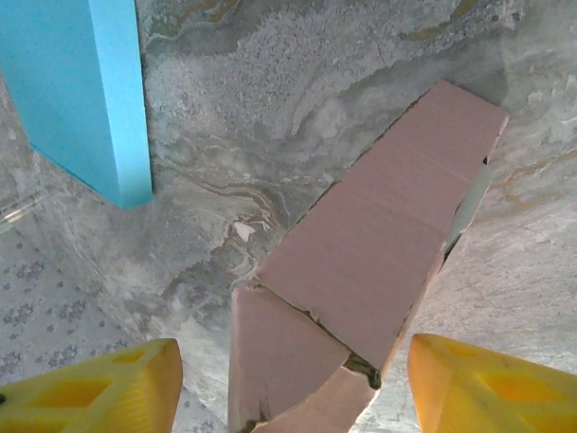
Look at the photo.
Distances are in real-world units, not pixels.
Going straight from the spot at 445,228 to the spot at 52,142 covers 0.348 m.
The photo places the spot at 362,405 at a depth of 0.071 m.
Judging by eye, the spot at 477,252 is 0.193 m from the camera.
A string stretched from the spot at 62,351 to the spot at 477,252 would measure 0.753 m.
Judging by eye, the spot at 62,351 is 0.685 m from the camera.
